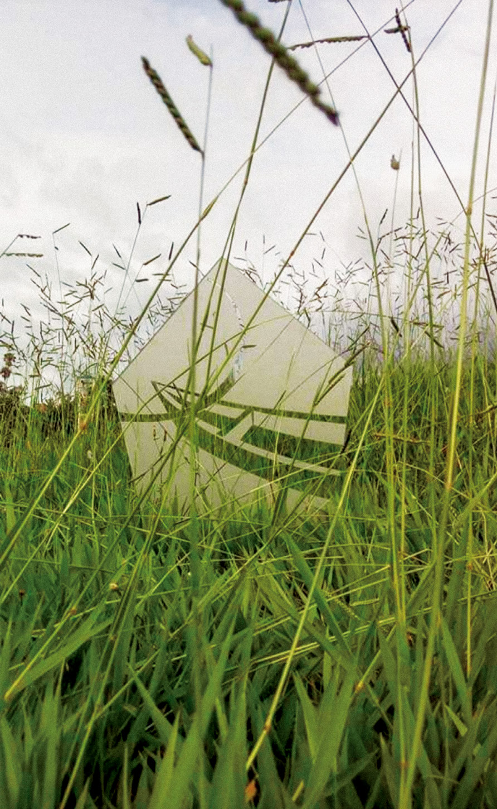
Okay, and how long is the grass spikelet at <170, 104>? 4.3 cm.
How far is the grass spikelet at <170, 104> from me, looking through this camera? 43.9 cm.
